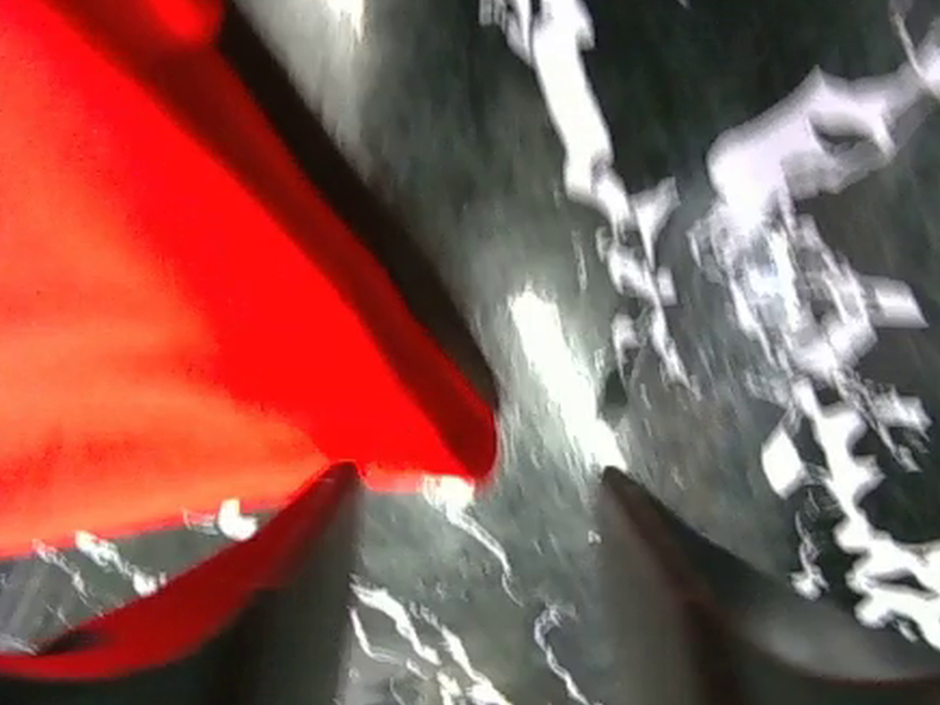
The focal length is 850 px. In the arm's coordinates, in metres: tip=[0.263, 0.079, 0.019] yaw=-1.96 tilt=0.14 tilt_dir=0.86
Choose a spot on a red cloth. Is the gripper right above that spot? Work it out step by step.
Red cloth: at (80, 307)
Where the gripper would land: (475, 480)
Error right in the image ≈ -0.060 m
Error up in the image ≈ 0.036 m
Image right, in the arm's axes = (cos(yaw), sin(yaw)) = (cos(-1.96), sin(-1.96)) = (-0.379, -0.925)
Image up, in the arm's axes = (-sin(yaw), cos(yaw)) = (0.925, -0.379)
Move = error right × image right + error up × image up = -0.060 × (-0.379, -0.925) + 0.036 × (0.925, -0.379) = (0.056, 0.042) m
Goal = tip + move = (0.263, 0.079) + (0.056, 0.042) = (0.319, 0.121) m
Distance to move = √(0.056² + 0.042²) = 0.070 m
Lined up (within 0.02 m)? 0.070 ≥ 0.02, so no
